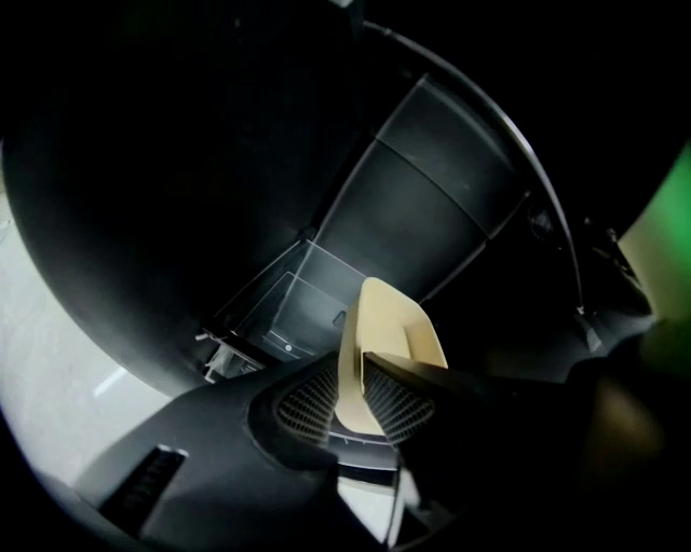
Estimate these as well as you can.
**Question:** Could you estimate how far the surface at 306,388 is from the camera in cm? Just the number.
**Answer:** 6.5

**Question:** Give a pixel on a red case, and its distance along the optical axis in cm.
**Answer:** not in frame

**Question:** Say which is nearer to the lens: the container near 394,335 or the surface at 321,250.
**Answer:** container near 394,335

